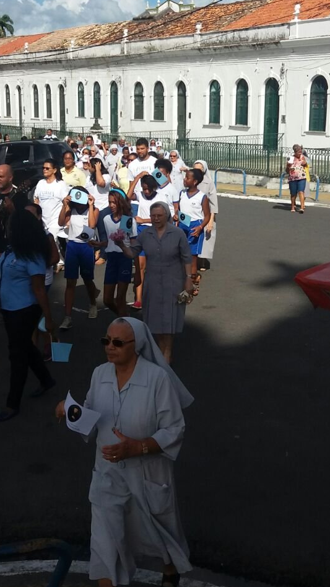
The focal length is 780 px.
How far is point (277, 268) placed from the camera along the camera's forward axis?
1256 centimetres

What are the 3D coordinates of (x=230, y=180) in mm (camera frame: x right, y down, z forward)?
(2405, -4151, 28550)

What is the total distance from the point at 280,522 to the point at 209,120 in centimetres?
3490

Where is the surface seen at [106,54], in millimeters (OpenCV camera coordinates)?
(-3308, -13588, 43696)

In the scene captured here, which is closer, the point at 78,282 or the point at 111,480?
the point at 111,480

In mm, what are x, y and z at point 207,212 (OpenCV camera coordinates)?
(548, -1033, 10022)

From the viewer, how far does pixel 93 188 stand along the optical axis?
37.2 ft

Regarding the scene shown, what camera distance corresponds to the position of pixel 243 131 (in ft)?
119

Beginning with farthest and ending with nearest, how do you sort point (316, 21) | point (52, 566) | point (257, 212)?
point (316, 21), point (257, 212), point (52, 566)

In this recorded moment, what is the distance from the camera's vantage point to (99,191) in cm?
1156

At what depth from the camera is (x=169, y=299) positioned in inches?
279

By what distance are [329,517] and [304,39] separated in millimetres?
29645

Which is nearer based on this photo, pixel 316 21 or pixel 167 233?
pixel 167 233

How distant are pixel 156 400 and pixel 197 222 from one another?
6559 millimetres

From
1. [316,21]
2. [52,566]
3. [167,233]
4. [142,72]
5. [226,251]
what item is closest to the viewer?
[52,566]

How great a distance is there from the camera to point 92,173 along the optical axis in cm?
1252

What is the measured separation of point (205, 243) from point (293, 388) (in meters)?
4.05

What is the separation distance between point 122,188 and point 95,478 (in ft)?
35.1

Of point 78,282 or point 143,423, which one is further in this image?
point 78,282

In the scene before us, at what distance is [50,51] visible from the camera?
48599mm

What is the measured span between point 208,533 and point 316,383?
271 centimetres

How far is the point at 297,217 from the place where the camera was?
1852 cm

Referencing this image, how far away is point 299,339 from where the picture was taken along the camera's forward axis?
8723mm
